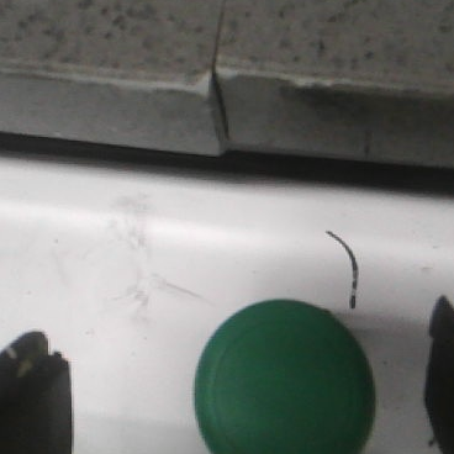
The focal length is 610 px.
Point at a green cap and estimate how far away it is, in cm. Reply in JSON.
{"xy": [286, 395], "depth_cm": 13.0}
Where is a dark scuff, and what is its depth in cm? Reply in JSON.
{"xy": [354, 268], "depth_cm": 21.5}
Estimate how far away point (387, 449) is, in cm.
19.6
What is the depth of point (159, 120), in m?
0.158
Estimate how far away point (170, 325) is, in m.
0.213
